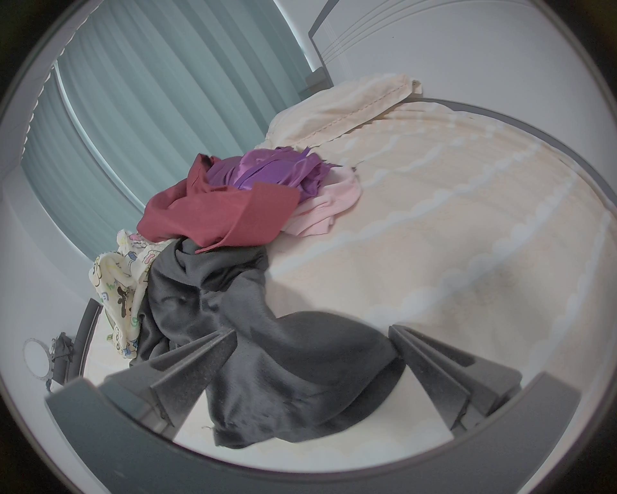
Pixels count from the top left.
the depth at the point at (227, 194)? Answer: Relative to the camera, the point at (227, 194) sits at a depth of 6.0 inches.
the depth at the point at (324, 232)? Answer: Relative to the camera, the point at (324, 232) sits at a depth of 6.8 inches.
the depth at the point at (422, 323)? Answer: Relative to the camera, the point at (422, 323) sits at a depth of 3.4 inches.
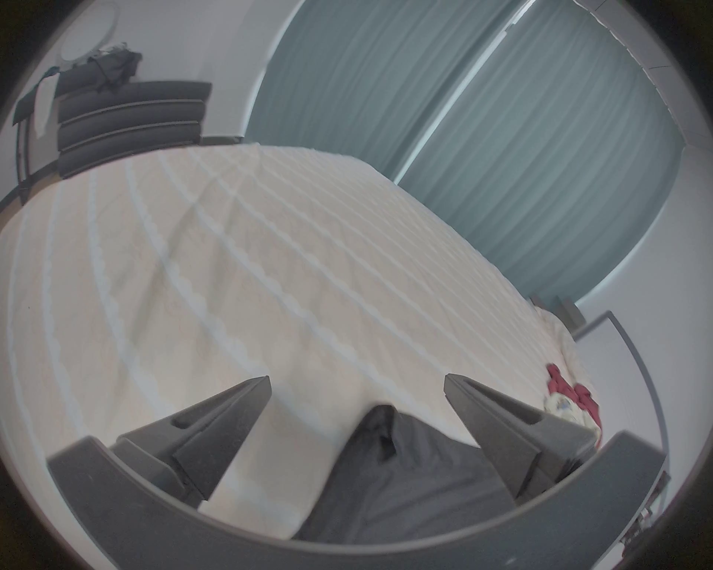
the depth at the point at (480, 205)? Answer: Relative to the camera, the point at (480, 205) sits at a depth of 43.1 inches.
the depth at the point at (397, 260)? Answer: Relative to the camera, the point at (397, 260) sits at a depth of 15.2 inches.
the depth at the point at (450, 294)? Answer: Relative to the camera, the point at (450, 294) sits at a depth of 16.3 inches.
